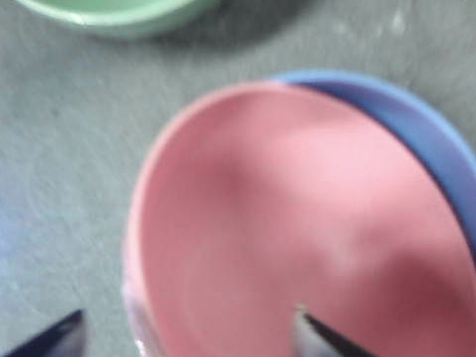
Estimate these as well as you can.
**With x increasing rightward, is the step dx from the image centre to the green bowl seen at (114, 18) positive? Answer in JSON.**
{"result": "no"}

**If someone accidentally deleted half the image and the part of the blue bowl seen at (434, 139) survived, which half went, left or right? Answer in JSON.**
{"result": "left"}

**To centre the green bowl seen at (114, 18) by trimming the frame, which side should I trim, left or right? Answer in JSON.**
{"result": "right"}

